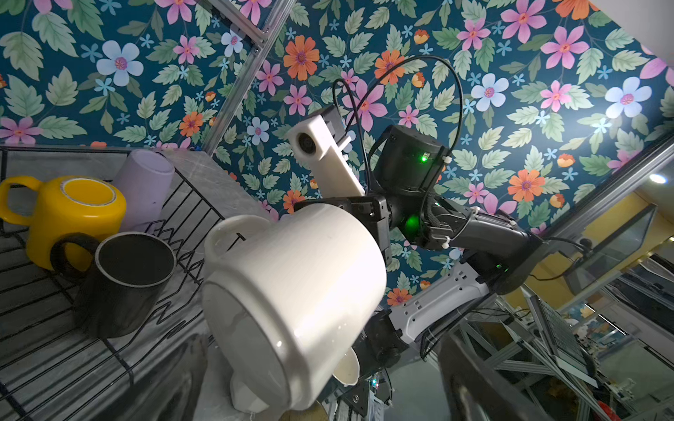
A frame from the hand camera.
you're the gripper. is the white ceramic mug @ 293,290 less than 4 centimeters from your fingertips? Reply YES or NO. YES
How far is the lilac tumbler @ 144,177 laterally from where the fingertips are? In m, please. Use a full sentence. The left-right offset of the lilac tumbler @ 144,177 with respect to the end effector is 0.263 meters left.
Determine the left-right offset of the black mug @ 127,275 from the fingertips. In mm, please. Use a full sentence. The lateral move that lines the hand up with the black mug @ 127,275 is 214 millimeters left.
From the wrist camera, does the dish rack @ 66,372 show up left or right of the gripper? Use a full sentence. Relative to the end effector, the dish rack @ 66,372 falls on the left.
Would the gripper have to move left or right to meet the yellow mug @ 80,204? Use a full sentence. In the photo, the yellow mug @ 80,204 is found to the left of the gripper.
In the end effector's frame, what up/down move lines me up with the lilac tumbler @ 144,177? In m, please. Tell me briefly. You'd move 0.025 meters down.
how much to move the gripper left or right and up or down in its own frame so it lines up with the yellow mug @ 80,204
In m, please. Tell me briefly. It's 0.282 meters left and 0.027 meters down.
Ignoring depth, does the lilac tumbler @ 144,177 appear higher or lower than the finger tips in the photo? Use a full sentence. The lilac tumbler @ 144,177 is higher in the photo.
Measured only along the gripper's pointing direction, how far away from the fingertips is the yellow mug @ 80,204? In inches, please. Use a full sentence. The gripper's remaining advance to be level with the yellow mug @ 80,204 is 7.6 inches.
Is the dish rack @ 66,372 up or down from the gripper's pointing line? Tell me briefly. Go down.
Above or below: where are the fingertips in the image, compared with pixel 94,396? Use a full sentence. The fingertips appear above pixel 94,396 in the image.
